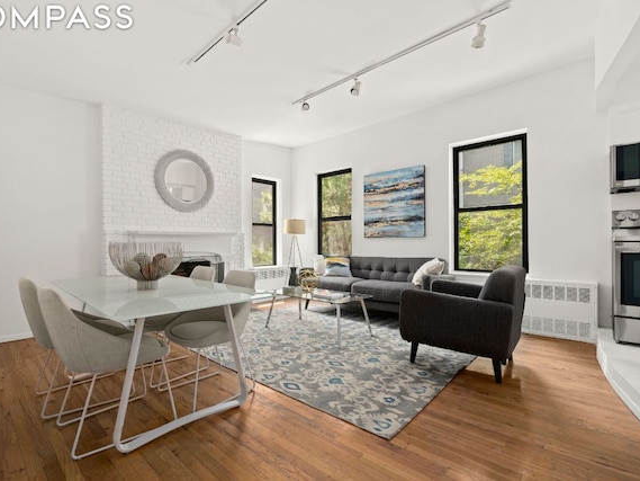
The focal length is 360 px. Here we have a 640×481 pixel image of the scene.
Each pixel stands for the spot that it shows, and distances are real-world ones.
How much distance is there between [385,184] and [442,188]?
90 cm

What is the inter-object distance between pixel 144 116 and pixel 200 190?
125cm

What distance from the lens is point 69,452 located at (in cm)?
175

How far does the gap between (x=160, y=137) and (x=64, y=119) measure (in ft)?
3.67

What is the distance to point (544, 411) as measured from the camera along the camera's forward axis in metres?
2.22

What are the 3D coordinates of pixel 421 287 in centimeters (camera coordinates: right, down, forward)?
(120, 56, 430)

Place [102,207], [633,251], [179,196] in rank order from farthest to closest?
[179,196], [102,207], [633,251]

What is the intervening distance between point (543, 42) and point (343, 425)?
3663 millimetres

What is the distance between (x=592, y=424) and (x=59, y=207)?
17.2ft

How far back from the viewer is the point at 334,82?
4081mm

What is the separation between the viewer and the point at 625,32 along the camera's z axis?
2456 millimetres

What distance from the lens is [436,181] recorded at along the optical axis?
16.1ft

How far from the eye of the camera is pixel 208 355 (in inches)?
128

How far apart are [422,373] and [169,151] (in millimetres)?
4377

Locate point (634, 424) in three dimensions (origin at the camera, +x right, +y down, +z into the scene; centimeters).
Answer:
(178, 104, 208)

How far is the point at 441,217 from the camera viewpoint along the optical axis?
16.0 feet

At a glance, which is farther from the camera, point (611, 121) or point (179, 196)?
point (179, 196)

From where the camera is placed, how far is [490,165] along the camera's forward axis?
4.61 meters

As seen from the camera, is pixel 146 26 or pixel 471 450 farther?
pixel 146 26

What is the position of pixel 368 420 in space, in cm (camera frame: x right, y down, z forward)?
(28, 103, 207)

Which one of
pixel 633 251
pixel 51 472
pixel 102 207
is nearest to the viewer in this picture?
pixel 51 472

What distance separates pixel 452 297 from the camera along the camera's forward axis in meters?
2.76

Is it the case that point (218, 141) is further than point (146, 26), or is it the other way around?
point (218, 141)
